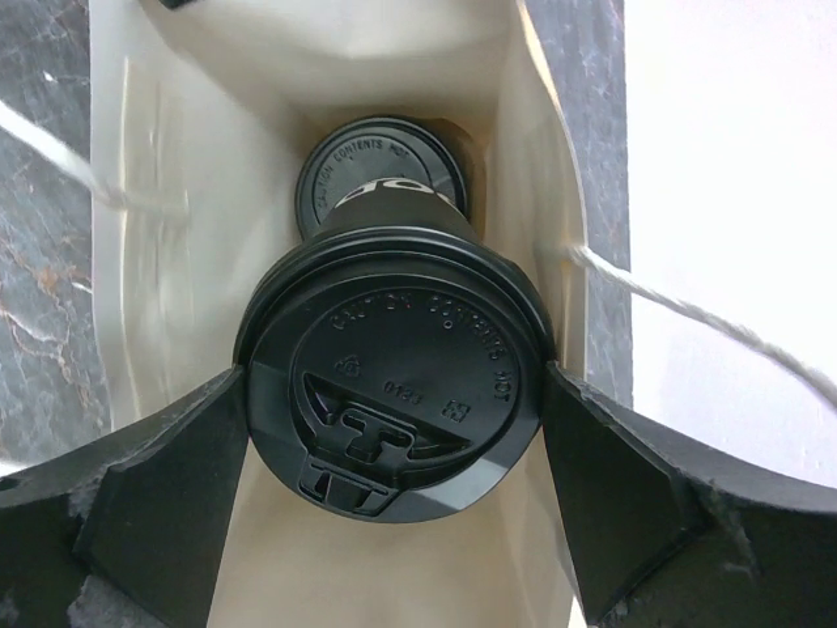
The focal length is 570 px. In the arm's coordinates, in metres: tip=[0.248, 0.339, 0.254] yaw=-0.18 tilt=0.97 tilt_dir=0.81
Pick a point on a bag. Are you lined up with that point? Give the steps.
Bag: pixel (429, 46)
Spot straight below the gripper: (395, 379)
Offset right in the image ~ 0.059 m
Offset up in the image ~ 0.110 m
Image right, in the arm's axes = (cos(yaw), sin(yaw)) = (cos(-0.18), sin(-0.18)) = (0.984, -0.179)
Image up, in the arm's axes = (-sin(yaw), cos(yaw)) = (0.179, 0.984)
Move = offset right * image right + offset up * image up = 0.059 * (0.984, -0.179) + 0.110 * (0.179, 0.984) = (0.078, 0.098) m
New position = tip + move = (0.248, 0.339) + (0.078, 0.098) = (0.326, 0.437) m
Length of the move = sqrt(0.078**2 + 0.098**2) = 0.125 m
Lined up (within 0.02 m)? 0.125 >= 0.02, so no
